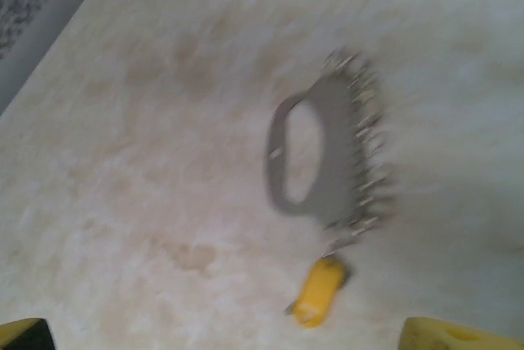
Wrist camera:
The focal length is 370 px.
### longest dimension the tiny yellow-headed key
5.0 cm

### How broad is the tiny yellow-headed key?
2.0 cm

